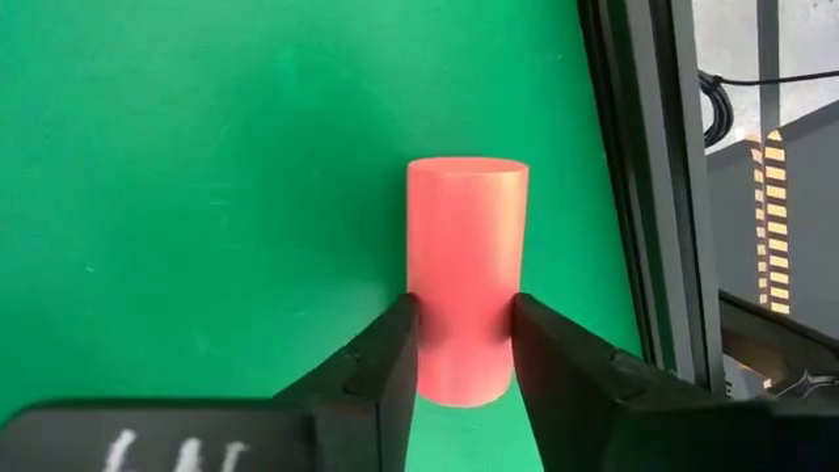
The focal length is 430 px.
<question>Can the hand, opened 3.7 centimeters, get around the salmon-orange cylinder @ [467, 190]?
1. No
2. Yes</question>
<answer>2. Yes</answer>
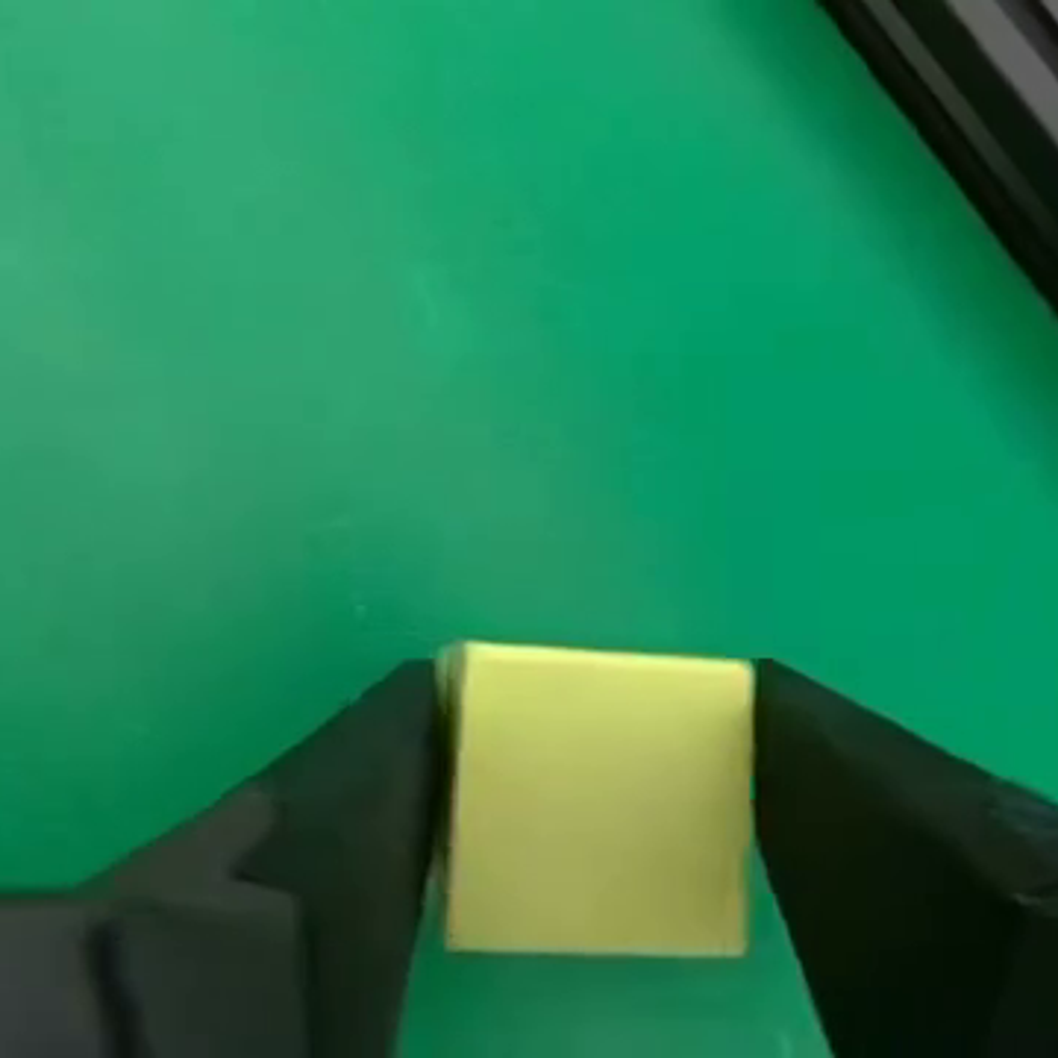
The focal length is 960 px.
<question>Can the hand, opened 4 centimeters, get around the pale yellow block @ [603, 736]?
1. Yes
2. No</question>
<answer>1. Yes</answer>
